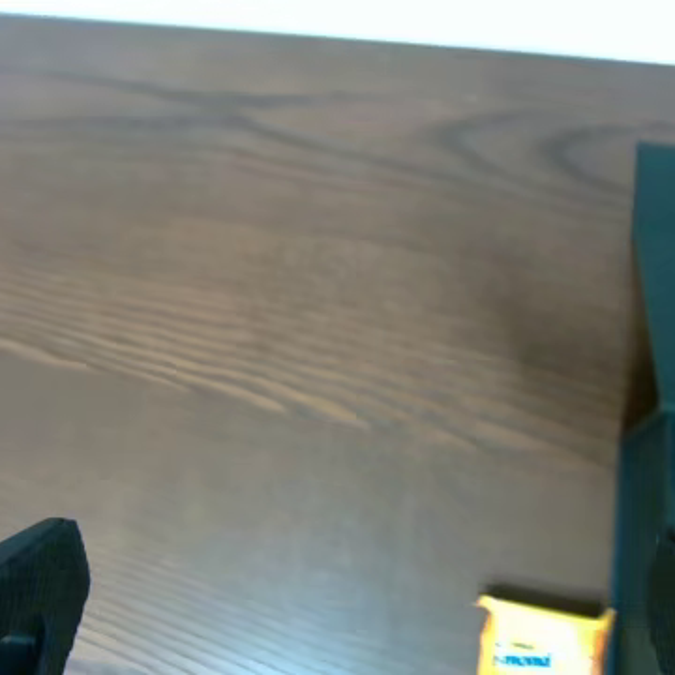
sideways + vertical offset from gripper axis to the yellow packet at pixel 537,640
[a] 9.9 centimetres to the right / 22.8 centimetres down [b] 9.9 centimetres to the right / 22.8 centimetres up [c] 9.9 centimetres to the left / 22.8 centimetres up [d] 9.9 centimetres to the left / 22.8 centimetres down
[a] 9.9 centimetres to the right / 22.8 centimetres down
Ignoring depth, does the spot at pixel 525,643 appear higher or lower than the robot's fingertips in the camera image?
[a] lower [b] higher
[a] lower
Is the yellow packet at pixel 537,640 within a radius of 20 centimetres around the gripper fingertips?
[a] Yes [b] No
[b] No
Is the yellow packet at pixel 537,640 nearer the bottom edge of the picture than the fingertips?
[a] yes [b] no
[a] yes
